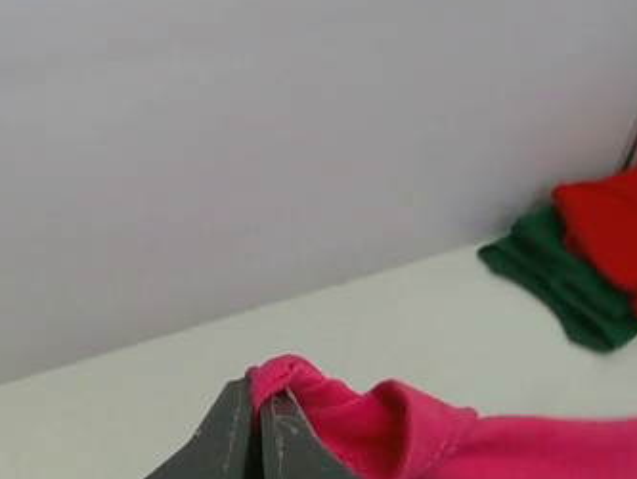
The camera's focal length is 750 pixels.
The spot at pixel 263,234 is at a depth of 33.0 inches.
The spot at pixel 144,330 is at a depth of 33.2 inches.
The spot at pixel 245,89 is at a depth of 28.1 inches.
The spot at pixel 439,288 is at a depth of 37.9 inches.
The spot at pixel 27,31 is at a depth of 23.1 inches.
The spot at pixel 69,211 is at a depth of 27.7 inches.
The spot at pixel 178,225 appears at a camera distance of 30.5 inches.
